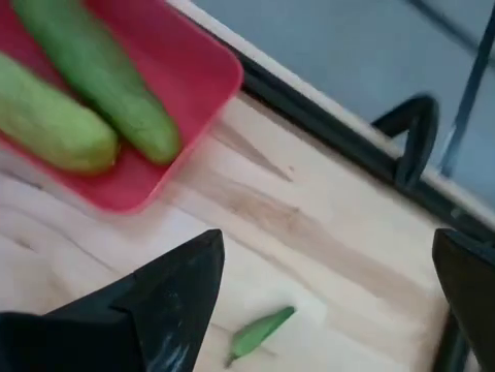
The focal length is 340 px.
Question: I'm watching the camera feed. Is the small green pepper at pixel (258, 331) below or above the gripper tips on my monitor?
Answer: below

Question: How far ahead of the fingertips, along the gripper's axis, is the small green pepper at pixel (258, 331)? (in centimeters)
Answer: 9.8

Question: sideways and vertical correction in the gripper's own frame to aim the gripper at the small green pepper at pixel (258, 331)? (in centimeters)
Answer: left by 4.0 / down by 13.0

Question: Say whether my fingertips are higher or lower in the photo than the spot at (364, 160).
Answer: lower

